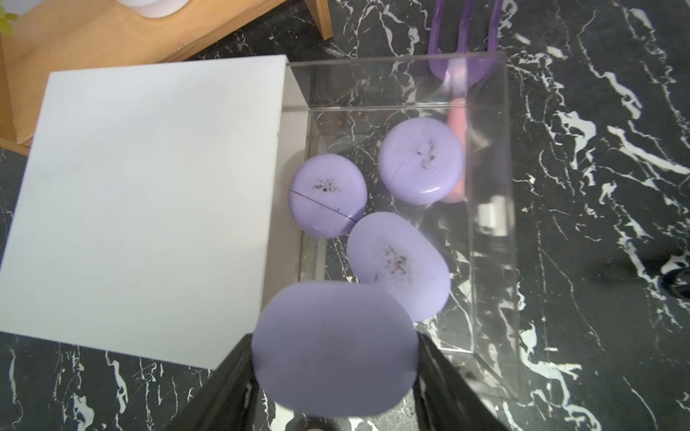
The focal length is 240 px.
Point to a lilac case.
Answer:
(332, 328)

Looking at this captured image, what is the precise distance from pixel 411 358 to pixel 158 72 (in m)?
0.198

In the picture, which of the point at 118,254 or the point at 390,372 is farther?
the point at 118,254

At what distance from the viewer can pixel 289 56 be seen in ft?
0.994

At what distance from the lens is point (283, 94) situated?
0.136m

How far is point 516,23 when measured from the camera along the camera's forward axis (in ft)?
0.878

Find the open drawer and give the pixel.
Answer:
(489, 209)

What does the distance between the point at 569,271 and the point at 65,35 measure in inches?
22.18

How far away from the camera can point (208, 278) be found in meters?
0.121

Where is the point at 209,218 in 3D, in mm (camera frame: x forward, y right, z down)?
(126, -67, 4)

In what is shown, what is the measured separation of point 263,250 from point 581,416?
30.2cm

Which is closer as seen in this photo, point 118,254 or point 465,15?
point 118,254

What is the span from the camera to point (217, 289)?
0.119m

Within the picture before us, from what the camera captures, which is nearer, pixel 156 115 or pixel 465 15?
pixel 156 115

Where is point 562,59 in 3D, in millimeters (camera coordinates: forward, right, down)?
(255, 239, -150)

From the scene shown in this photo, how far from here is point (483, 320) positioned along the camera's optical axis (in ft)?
0.751

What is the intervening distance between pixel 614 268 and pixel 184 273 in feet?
1.139

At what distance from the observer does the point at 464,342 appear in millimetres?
229

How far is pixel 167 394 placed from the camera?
26.3 centimetres
